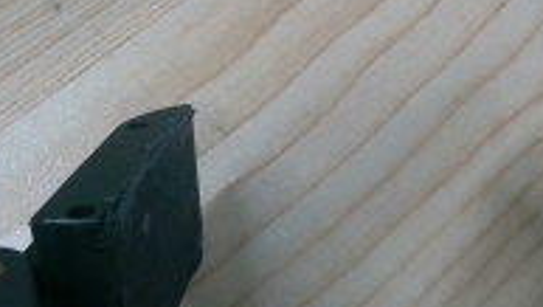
Q: Tell me which of the spot at pixel (x=85, y=26) and the spot at pixel (x=80, y=254) sits nearer to the lens. Tell me briefly.
A: The spot at pixel (x=80, y=254).
Q: Estimate the camera's range to the spot at pixel (x=251, y=122). I need it in centimetres. Tell me briefly.
A: The camera is 11.8 cm from the spot at pixel (x=251, y=122).
Q: How far off is the spot at pixel (x=381, y=156) from whoever took this picture in centimetres? Tell me briefly.
A: 11.2 cm or so.
Q: How far into the scene is the spot at pixel (x=265, y=136), counting from the camera in centimetres? Tell me briefly.
A: 11.6 cm.
Q: i need the depth for the spot at pixel (x=513, y=277)
I need it in centimetres. Tell me briefly.
A: The camera is 9.9 cm from the spot at pixel (x=513, y=277).
